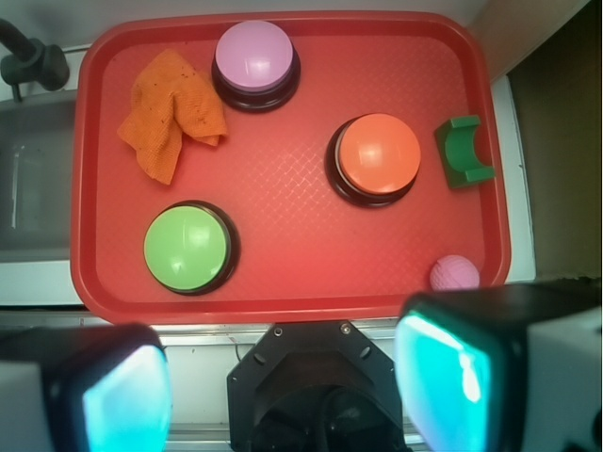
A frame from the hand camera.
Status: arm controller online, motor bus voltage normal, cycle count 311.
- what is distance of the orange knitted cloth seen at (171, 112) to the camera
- approximately 275 mm
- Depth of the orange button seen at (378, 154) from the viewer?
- approximately 271 mm
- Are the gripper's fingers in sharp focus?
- No, they look blurry compared with the tray.
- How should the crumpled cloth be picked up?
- Pinch a raised fold and lift.
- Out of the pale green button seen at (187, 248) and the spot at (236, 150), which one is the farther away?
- the spot at (236, 150)
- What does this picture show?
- A red tray seen from above holds three round push buttons, a crumpled cloth, a green block with a curved notch and a small pink ball, with a gripper at the bottom edge.
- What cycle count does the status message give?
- The cycle count is 311.
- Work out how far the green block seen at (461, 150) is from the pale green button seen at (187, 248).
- approximately 270 mm
